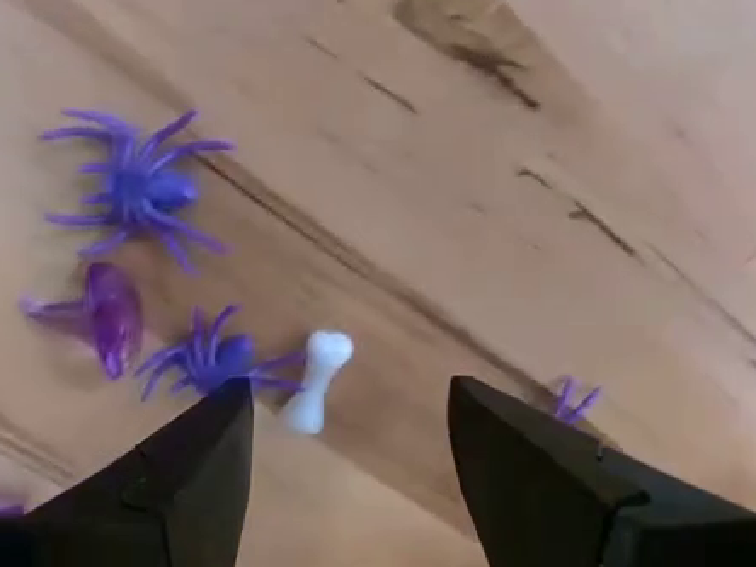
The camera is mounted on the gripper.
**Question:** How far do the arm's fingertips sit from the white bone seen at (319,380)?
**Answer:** 0.012 m

